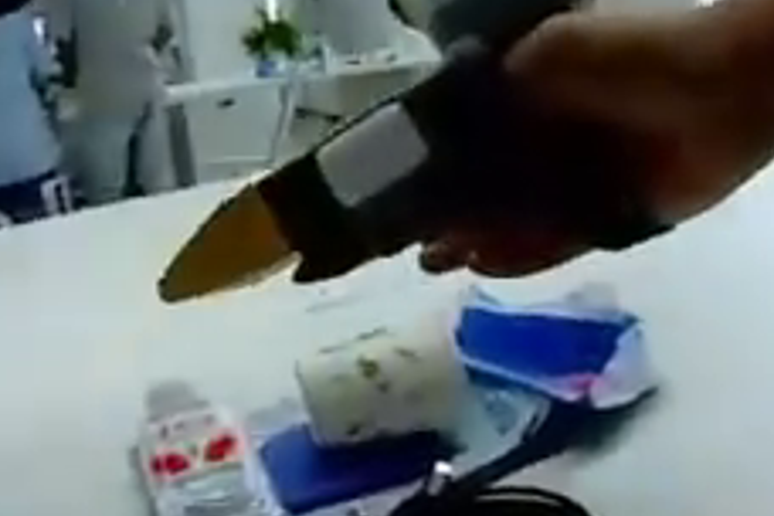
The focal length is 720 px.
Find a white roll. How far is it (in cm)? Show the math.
Position in the image: (381, 385)
Edges: (304, 399), (461, 372)
Size in pixels = sqrt((461 - 304)**2 + (399 - 372)**2) = 159 px
Actual size ~ 8.4 cm
Depth = focal length * actual size / size in pixels = 720 * 8.4 / 159 = 38.0 cm
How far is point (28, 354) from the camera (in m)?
0.597
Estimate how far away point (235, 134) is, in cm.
335.2
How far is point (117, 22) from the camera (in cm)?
259.5
